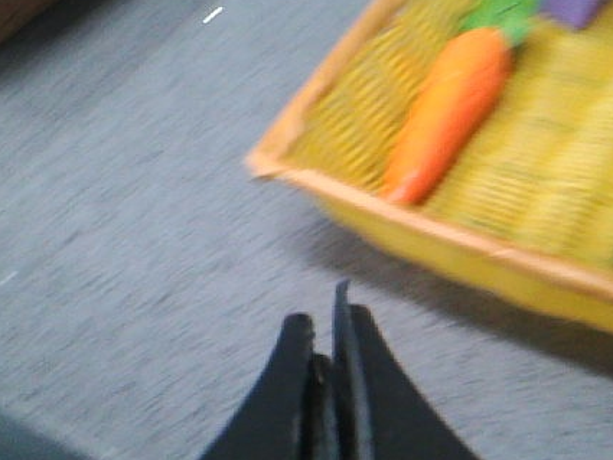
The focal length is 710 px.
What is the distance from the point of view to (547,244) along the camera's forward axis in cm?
34.6

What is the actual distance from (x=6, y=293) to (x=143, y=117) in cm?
13.7

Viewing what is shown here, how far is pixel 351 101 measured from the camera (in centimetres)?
35.8

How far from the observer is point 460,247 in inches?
10.69

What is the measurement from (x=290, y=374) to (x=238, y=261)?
0.26 m

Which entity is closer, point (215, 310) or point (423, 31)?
point (215, 310)

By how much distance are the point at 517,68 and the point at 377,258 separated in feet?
0.57

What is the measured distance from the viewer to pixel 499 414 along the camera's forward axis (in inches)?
11.71

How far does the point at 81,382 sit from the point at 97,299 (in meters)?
0.04

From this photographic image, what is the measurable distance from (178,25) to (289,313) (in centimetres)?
26.0

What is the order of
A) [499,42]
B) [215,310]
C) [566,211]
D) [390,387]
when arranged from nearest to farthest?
[390,387] → [215,310] → [566,211] → [499,42]

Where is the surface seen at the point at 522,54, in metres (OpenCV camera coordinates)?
(0.138, -0.112, 0.446)

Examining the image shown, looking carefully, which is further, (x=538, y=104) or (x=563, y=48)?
(x=563, y=48)

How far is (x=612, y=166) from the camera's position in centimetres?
38.0

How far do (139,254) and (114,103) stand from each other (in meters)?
0.13

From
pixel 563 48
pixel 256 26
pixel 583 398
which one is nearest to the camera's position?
pixel 583 398

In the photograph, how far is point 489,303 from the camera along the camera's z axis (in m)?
0.33

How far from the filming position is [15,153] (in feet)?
1.35

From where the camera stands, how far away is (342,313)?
11.5 centimetres

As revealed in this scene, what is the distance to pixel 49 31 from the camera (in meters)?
0.50

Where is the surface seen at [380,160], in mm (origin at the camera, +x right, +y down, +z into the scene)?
(39, -37, 373)

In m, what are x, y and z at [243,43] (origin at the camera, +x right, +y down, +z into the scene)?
(-0.044, -0.128, 0.481)

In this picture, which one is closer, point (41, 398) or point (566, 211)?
point (41, 398)
